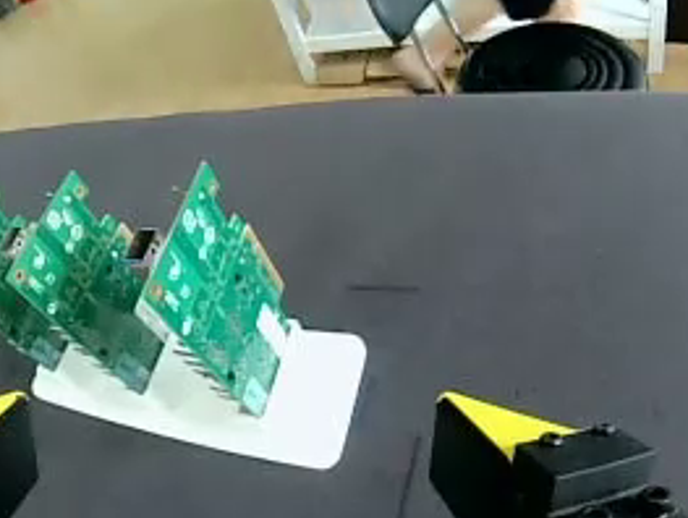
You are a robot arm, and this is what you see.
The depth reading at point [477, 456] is 99 mm.
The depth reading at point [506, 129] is 381 mm.
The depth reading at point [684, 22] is 1327 mm.
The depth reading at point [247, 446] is 283 mm.
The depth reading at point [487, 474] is 95 mm.
